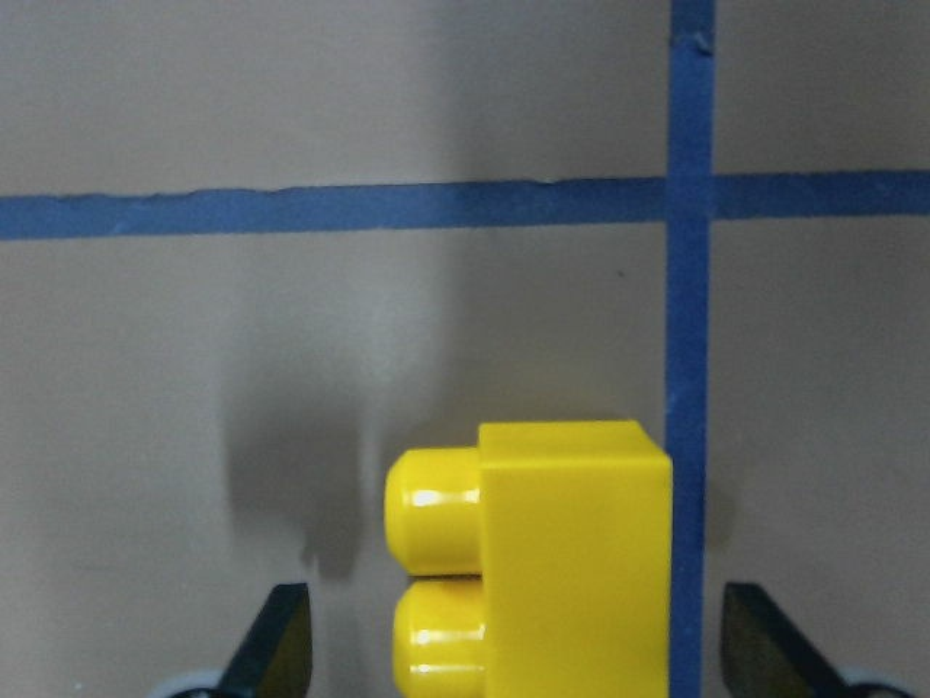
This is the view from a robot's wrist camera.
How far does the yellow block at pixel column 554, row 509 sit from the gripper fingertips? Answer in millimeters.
36 mm
